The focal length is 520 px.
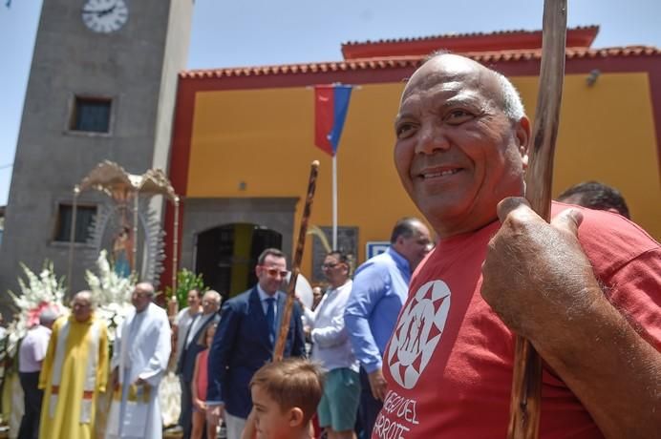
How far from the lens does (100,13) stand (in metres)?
12.8

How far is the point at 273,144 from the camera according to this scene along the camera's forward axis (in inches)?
493

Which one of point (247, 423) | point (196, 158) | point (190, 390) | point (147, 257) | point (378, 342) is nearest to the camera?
point (247, 423)

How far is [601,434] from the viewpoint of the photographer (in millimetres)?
875

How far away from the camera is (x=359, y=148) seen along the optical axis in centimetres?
1209

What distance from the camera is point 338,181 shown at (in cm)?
1212

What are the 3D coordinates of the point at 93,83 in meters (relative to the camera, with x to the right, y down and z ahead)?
(-5.74, -3.29, 12.58)

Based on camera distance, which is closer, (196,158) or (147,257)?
(147,257)

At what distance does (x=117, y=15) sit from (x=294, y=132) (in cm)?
529

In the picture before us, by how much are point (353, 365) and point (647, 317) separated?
3976 mm

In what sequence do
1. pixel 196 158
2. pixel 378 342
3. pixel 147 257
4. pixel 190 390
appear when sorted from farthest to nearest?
pixel 196 158, pixel 147 257, pixel 190 390, pixel 378 342

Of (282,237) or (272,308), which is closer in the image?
(272,308)

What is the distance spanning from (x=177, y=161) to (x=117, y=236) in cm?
296

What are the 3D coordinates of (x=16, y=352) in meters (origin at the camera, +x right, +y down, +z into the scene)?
(-4.27, 1.81, 7.08)

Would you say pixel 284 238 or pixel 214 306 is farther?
pixel 284 238

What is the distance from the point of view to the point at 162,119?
12.5 m

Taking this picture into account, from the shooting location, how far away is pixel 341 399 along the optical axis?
14.8ft

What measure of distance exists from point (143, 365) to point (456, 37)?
1189 centimetres

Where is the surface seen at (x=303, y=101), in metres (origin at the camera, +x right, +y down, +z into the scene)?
(-0.65, -2.82, 12.43)

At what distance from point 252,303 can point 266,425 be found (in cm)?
177

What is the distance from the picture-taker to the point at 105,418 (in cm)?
600

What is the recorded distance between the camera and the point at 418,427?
44.4 inches

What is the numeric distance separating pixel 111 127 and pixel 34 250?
3.31m
